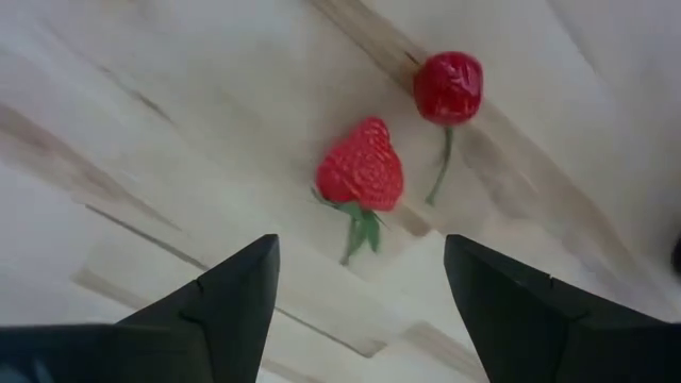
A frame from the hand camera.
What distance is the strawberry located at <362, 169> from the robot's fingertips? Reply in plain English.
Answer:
Measured at the fingertips, my distance to the strawberry located at <362, 169> is 27 mm.
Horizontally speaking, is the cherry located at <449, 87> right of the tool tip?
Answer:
yes
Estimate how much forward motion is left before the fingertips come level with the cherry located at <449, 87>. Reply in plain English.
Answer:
The fingertips would draw level with the cherry located at <449, 87> after a forward move of 23 mm.
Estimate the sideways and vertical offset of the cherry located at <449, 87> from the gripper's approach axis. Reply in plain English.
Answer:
To line the gripper up with the cherry located at <449, 87> in its own frame, it should move 26 mm right and 48 mm up.
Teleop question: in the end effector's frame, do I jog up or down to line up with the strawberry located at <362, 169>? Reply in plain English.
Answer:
To aim directly at the strawberry located at <362, 169>, the end effector must shift, in its own frame, up.
